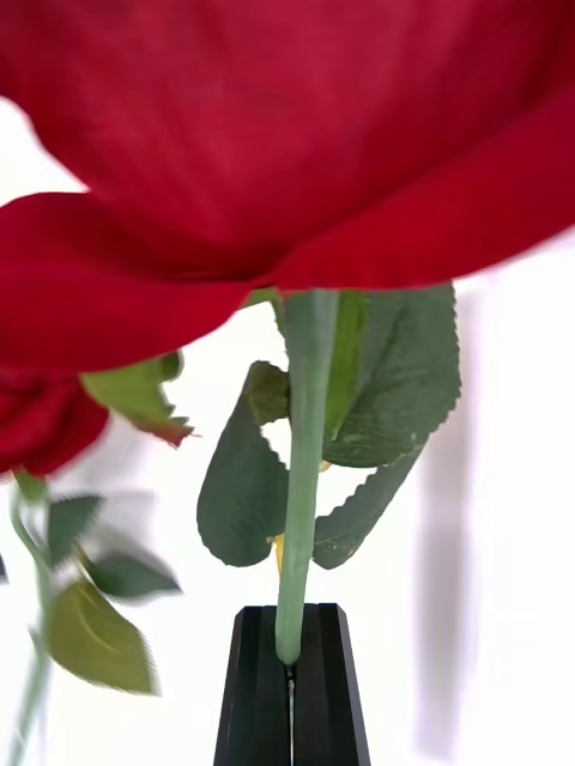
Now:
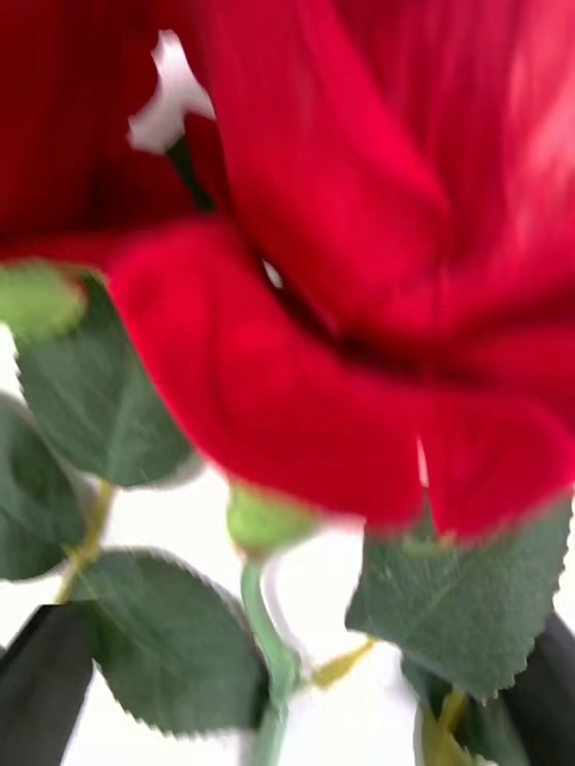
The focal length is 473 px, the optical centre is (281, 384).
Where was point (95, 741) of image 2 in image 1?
out of view
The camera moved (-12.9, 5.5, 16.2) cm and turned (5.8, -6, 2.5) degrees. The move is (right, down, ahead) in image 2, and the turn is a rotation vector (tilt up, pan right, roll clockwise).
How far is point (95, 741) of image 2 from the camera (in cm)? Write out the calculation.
Same point in image 1: out of view, so can't triangulate
Depth by eye ≈ 11.5 cm
